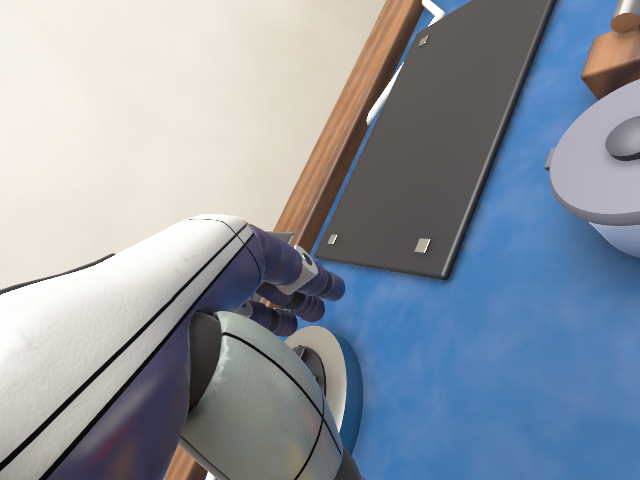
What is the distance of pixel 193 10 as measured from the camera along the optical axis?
1132mm

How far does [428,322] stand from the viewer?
0.361 m

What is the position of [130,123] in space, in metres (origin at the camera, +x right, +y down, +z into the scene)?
(-0.510, -0.314, 1.066)

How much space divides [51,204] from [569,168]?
1.112 m

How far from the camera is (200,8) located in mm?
1140

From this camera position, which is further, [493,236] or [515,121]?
[515,121]

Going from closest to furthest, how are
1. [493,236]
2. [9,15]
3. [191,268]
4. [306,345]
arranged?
[191,268] → [493,236] → [306,345] → [9,15]

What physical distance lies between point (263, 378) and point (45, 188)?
3.720ft

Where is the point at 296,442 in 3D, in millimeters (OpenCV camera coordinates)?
(-5, 42, 82)

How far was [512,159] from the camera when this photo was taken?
0.372m

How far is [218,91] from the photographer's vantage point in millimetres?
1173

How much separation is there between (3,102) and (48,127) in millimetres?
100

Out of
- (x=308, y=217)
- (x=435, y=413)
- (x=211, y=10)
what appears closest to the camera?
(x=435, y=413)

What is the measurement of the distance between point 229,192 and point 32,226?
501 mm

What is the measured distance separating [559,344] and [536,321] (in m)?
0.023

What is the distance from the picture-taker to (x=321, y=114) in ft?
4.395

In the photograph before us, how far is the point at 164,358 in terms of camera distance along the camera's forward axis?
66mm

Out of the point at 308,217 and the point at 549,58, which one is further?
the point at 308,217

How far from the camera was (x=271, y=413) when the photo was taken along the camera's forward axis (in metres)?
0.079

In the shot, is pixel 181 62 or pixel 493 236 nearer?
pixel 493 236

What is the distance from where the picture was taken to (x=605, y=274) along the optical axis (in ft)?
0.852

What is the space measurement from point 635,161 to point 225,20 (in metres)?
1.225

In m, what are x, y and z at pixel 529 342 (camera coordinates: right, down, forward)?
(0.148, 0.072, 0.279)
